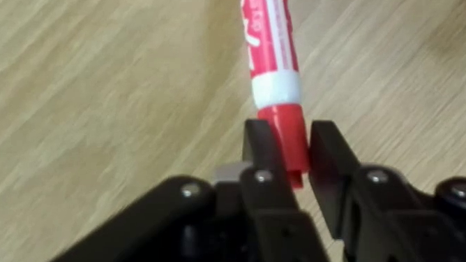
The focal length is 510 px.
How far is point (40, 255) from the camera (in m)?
0.222
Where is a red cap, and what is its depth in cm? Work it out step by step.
Position in the image: (283, 115)
Endpoints: (276, 105), (307, 170)
Size in the image = √((307 - 276)² + (170 - 105)²) = 72 px
Physical size ≈ 2.4 cm
Distance from the camera = focal length · physical size / size in the image = 510 · 2.4 / 72 = 17.0 cm
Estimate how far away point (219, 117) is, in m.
0.224
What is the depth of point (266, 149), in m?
0.145
